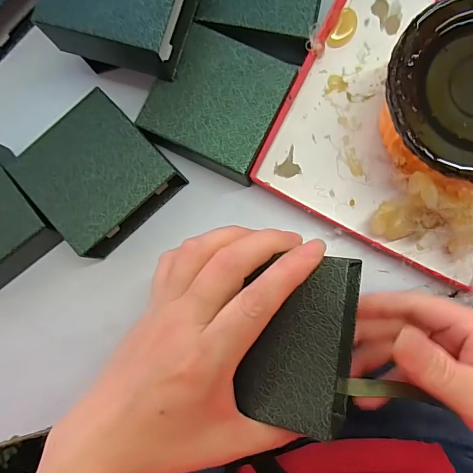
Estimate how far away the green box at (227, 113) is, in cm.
30.1
